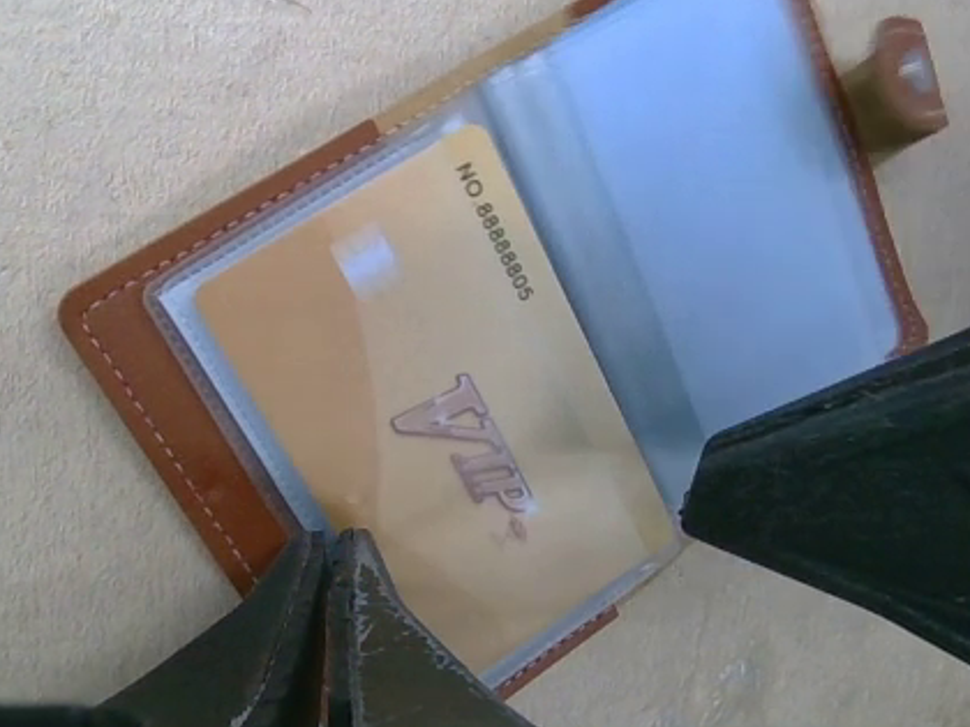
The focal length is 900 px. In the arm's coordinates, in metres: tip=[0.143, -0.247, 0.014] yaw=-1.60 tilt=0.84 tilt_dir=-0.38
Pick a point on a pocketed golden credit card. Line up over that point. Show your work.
Pocketed golden credit card: at (400, 335)
Spot straight below the gripper: (313, 540)
Error right in the picture ≈ 0.012 m
Error up in the picture ≈ 0.035 m
Picture right, in the arm's axes = (cos(yaw), sin(yaw)) = (cos(-1.60), sin(-1.60)) = (-0.029, -1.000)
Picture up, in the arm's axes = (-sin(yaw), cos(yaw)) = (1.000, -0.029)
Move = error right * picture right + error up * picture up = 0.012 * (-0.029, -1.000) + 0.035 * (1.000, -0.029) = (0.035, -0.013) m
Target = tip + move = (0.143, -0.247) + (0.035, -0.013) = (0.178, -0.260) m
Distance to move = sqrt(0.035^2 + (-0.013)^2) = 0.037 m
Already lined up (within 0.02 m)? 0.037 >= 0.02, so no
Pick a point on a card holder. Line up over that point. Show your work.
Card holder: at (668, 125)
Spot straight below the gripper: (313, 540)
Error right in the picture ≈ 0.069 m
Error up in the picture ≈ 0.076 m
Picture right, in the arm's axes = (cos(yaw), sin(yaw)) = (cos(-1.60), sin(-1.60)) = (-0.029, -1.000)
Picture up, in the arm's axes = (-sin(yaw), cos(yaw)) = (1.000, -0.029)
Move = error right * picture right + error up * picture up = 0.069 * (-0.029, -1.000) + 0.076 * (1.000, -0.029) = (0.074, -0.071) m
Target = tip + move = (0.143, -0.247) + (0.074, -0.071) = (0.217, -0.318) m
Distance to move = sqrt(0.074^2 + (-0.071)^2) = 0.103 m
Already lined up (within 0.02 m)? 0.103 >= 0.02, so no
